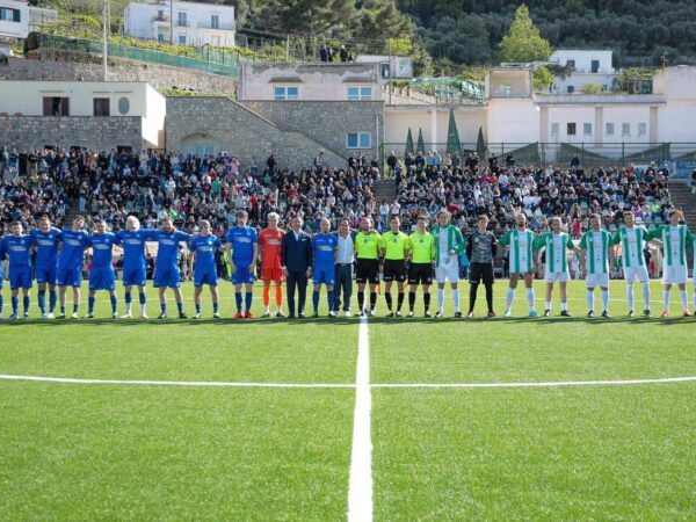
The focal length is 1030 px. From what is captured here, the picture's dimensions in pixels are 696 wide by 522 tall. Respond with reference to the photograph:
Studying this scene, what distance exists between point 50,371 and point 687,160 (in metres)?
47.1

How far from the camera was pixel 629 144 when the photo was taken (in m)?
61.7

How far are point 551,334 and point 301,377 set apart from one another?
19.7 feet

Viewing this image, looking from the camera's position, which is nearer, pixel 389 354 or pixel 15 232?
pixel 389 354

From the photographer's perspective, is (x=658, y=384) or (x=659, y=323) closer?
(x=658, y=384)

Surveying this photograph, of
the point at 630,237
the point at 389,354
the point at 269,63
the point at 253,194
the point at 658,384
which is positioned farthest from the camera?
the point at 269,63

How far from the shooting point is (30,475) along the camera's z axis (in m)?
7.17

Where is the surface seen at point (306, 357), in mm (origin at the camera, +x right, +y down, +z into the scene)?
(-528, 1243, 13266)

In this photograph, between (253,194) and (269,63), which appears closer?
(253,194)

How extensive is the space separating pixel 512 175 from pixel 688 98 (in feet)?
68.0

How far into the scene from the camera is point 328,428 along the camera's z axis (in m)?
8.67

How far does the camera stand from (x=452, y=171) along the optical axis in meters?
48.6

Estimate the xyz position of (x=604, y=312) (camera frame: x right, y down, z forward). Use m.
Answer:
(4.96, 1.00, 19.87)

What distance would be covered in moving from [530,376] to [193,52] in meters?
69.6

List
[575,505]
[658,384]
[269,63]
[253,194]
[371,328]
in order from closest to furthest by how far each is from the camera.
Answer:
1. [575,505]
2. [658,384]
3. [371,328]
4. [253,194]
5. [269,63]

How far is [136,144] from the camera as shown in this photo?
175 feet

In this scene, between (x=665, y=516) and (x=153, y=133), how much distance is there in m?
52.3

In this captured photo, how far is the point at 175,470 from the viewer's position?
7.27 metres

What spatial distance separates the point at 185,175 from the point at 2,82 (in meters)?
13.8

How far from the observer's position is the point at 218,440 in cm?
820

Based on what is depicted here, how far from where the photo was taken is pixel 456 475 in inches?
282

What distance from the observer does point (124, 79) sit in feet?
225

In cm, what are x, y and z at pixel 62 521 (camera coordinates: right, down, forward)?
(-171, 156, 620)
